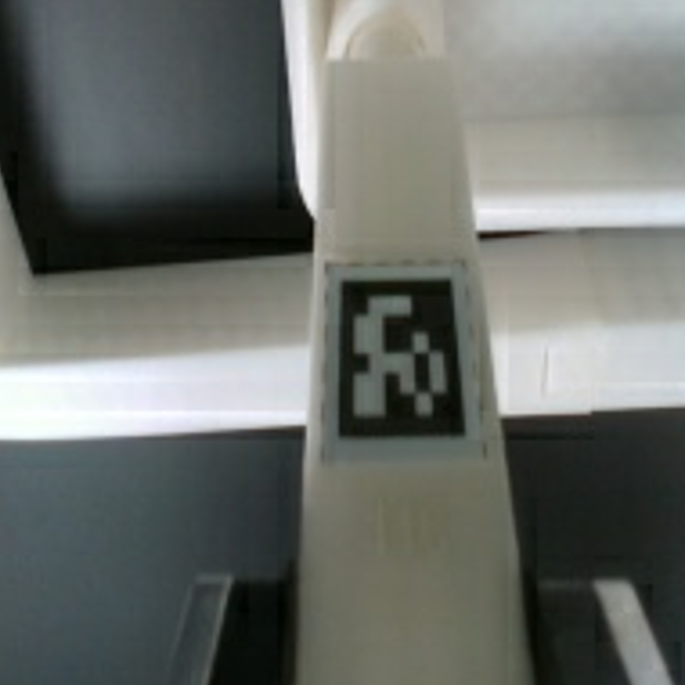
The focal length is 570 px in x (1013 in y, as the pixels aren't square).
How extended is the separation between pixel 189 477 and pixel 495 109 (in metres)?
0.161

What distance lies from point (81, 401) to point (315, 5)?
0.390 ft

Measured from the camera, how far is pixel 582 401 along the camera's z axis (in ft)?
0.590

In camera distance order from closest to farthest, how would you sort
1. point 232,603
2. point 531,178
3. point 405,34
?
1. point 232,603
2. point 405,34
3. point 531,178

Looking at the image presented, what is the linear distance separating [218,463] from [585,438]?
0.156 metres

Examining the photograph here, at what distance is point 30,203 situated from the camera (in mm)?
211

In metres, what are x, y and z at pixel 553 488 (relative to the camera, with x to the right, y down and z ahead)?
(0.090, 0.035, 0.241)

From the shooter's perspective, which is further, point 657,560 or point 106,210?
point 657,560

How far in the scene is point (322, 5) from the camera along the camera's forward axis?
0.142 meters

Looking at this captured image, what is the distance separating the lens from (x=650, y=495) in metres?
0.237

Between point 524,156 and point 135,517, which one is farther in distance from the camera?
point 135,517

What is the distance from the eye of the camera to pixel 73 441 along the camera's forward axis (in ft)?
0.843

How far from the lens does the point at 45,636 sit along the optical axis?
0.316 metres

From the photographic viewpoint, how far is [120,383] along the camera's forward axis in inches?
7.79

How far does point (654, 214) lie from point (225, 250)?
0.142m

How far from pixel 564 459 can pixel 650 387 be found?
0.062 m

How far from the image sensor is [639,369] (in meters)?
0.174

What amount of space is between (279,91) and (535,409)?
0.334ft

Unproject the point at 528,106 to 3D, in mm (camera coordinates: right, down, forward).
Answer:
(58, -42, 175)

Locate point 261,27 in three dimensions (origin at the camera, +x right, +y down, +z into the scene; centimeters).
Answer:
(-2.5, -5.5, 17.8)

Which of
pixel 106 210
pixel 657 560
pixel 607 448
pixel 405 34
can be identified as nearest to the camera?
pixel 405 34

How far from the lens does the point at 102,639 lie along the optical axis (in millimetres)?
313

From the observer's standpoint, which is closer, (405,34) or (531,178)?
(405,34)
